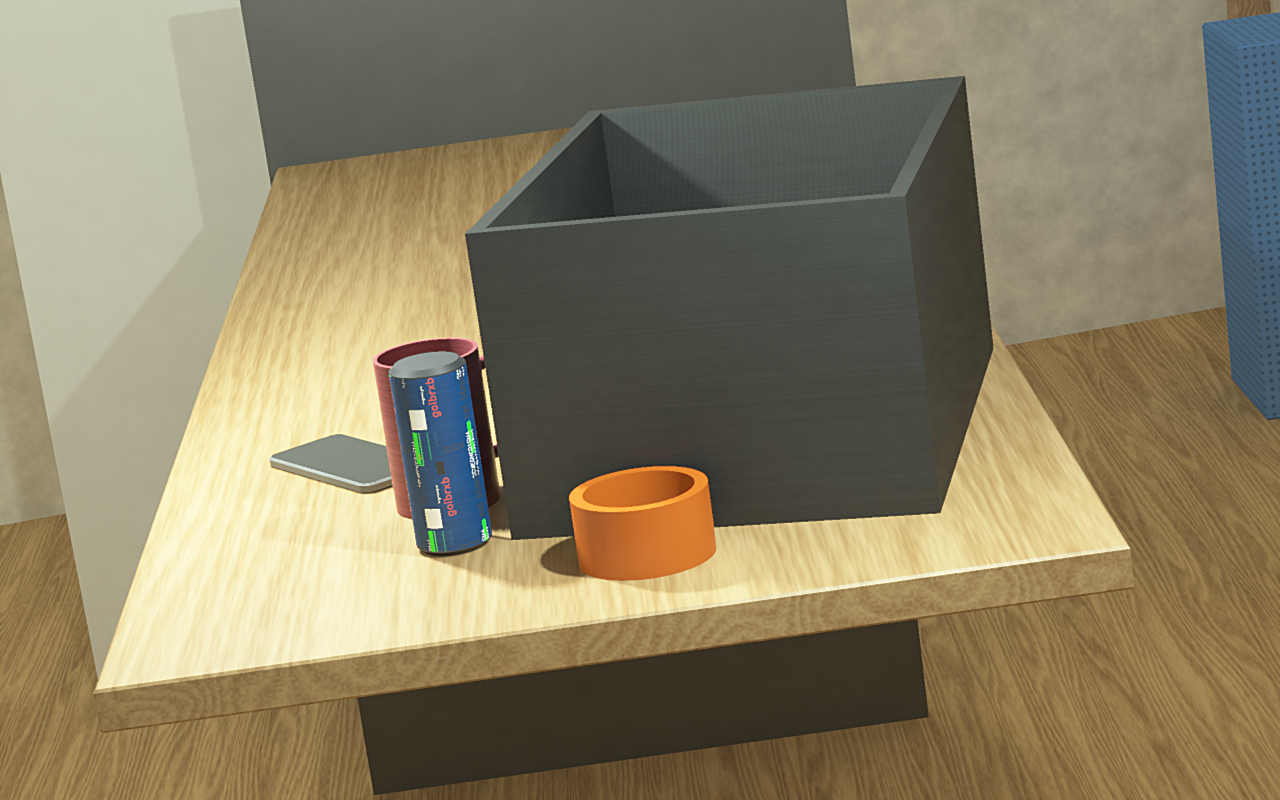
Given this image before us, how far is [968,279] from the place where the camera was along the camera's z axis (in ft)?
7.697

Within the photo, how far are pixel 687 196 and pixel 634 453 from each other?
39.9cm

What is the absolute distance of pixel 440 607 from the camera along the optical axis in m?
2.053

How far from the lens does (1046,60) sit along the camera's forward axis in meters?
5.277

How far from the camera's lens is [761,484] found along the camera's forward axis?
2.121 meters

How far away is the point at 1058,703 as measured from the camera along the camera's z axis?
12.524 feet

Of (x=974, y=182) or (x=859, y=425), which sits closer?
(x=859, y=425)

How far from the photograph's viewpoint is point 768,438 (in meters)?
2.110

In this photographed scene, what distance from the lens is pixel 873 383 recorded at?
82.04 inches

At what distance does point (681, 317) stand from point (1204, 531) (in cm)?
238.4

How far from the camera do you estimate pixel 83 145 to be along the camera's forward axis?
400.8cm

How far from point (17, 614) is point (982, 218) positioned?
1.763 meters

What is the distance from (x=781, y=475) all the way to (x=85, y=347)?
2.132 meters

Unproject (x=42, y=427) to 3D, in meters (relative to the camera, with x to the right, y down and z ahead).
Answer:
(-0.980, 0.045, 5.125)

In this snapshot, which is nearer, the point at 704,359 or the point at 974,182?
the point at 704,359

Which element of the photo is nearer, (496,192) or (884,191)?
(884,191)

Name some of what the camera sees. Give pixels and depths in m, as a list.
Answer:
- phone [339,463]: 2.379 m

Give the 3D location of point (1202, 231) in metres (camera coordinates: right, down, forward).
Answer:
(0.973, -0.291, 5.404)
